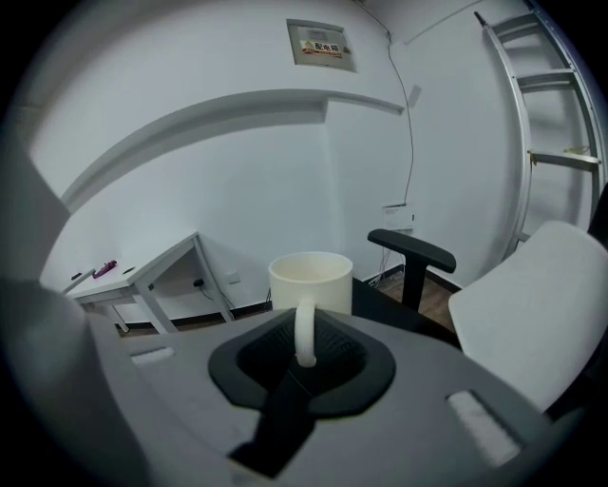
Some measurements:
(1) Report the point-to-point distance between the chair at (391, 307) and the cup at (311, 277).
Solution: Approximately 0.356 metres.
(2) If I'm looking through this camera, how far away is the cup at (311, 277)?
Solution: Approximately 0.139 metres.
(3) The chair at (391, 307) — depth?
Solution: Approximately 0.350 metres.
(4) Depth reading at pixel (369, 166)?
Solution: Approximately 0.857 metres.
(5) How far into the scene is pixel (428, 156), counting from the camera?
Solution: Approximately 0.716 metres.
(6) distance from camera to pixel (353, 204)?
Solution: Approximately 0.935 metres.
